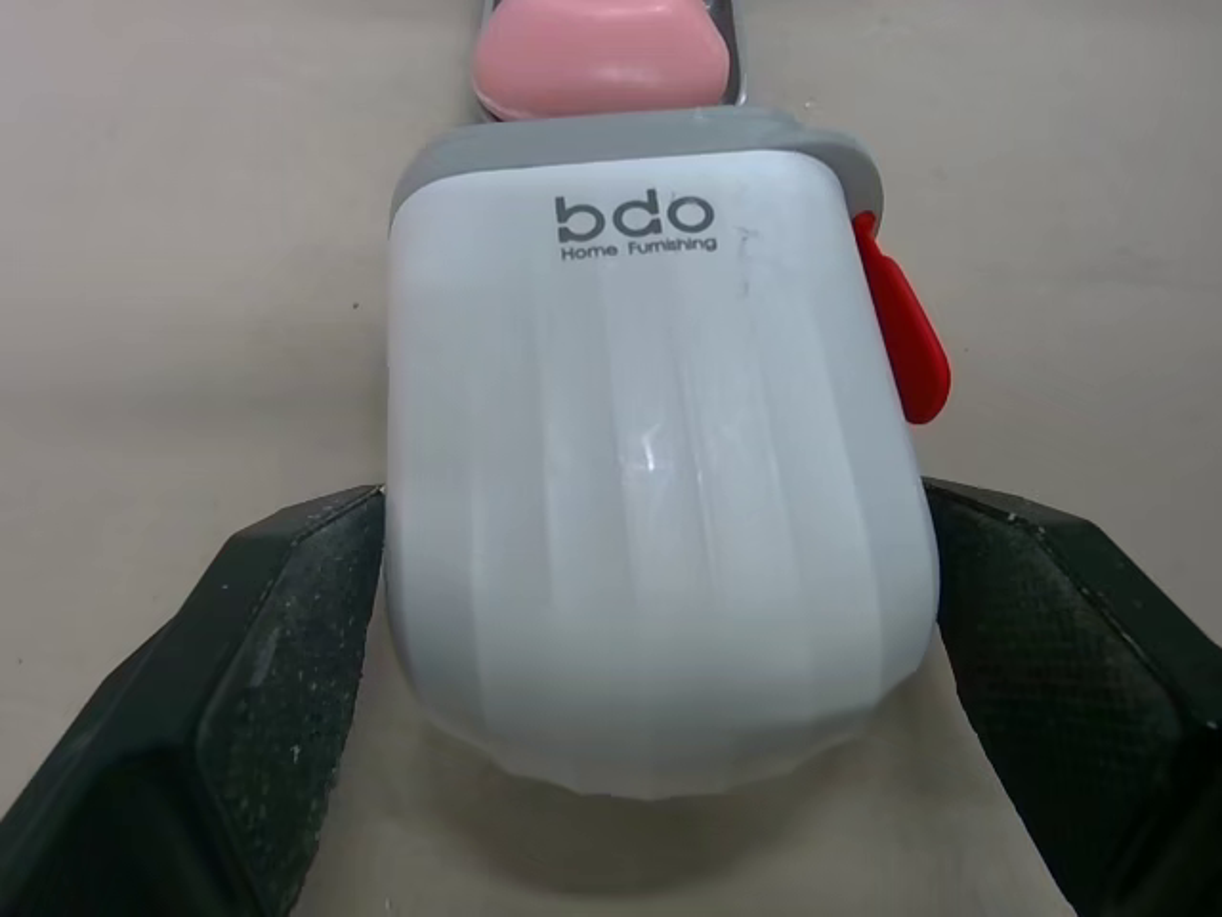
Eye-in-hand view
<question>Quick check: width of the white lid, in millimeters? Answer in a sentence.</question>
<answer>In reality, the white lid is 57 millimeters wide.</answer>
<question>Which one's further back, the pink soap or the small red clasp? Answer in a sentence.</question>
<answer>Comparing the small red clasp and the pink soap, the more distant object is the pink soap.</answer>
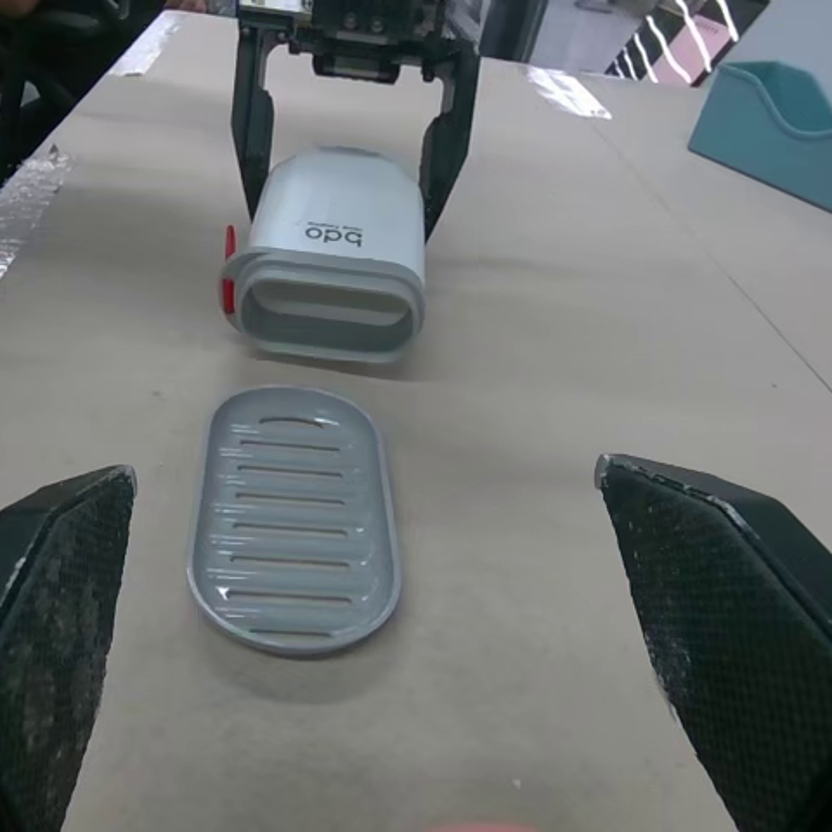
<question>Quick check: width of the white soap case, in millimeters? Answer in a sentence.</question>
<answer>In reality, the white soap case is 62 millimeters wide.</answer>
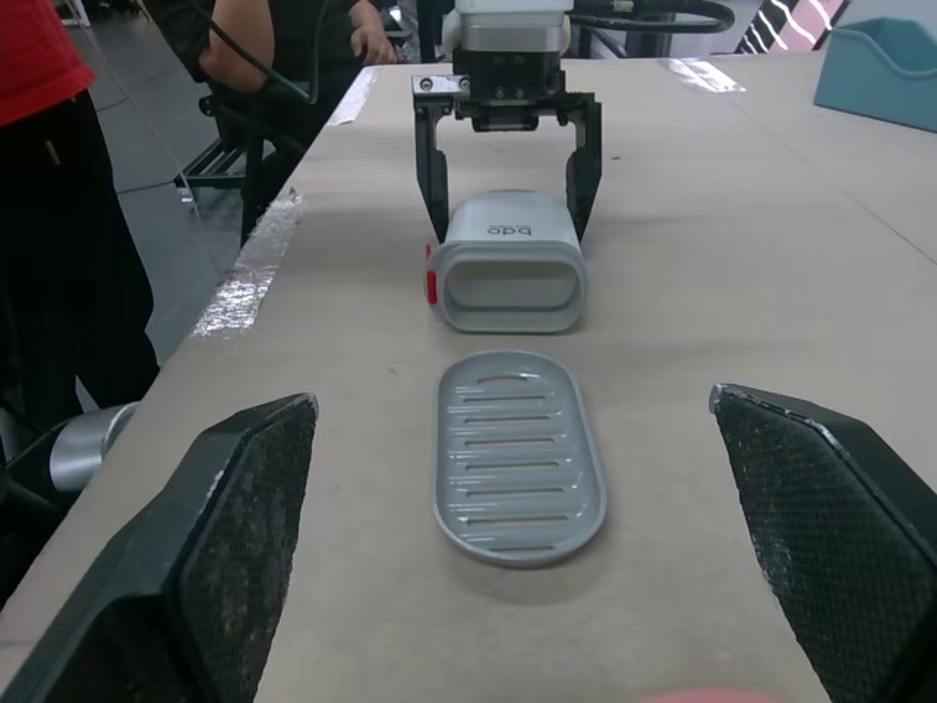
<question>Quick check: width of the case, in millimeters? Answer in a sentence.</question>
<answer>In reality, the case is 66 millimeters wide.</answer>
